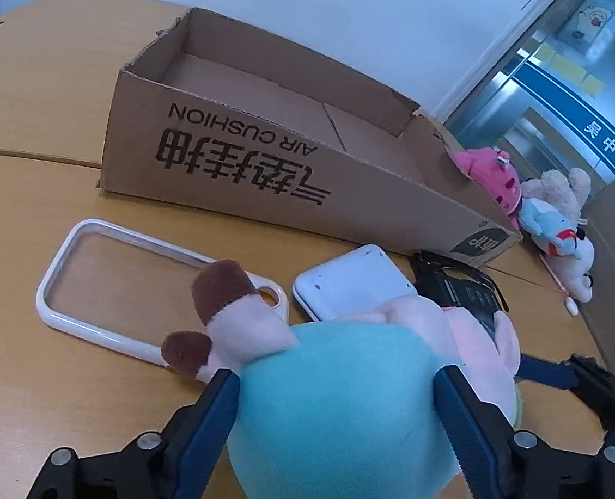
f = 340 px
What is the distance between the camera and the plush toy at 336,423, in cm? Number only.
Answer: 9.1
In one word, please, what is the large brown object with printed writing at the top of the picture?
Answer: Box
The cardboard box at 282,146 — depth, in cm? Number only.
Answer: 20.9
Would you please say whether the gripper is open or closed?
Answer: The gripper is open, with its jaws spread apart.
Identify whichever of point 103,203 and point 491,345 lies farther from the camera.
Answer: point 103,203
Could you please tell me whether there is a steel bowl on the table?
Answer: No, there isn't.
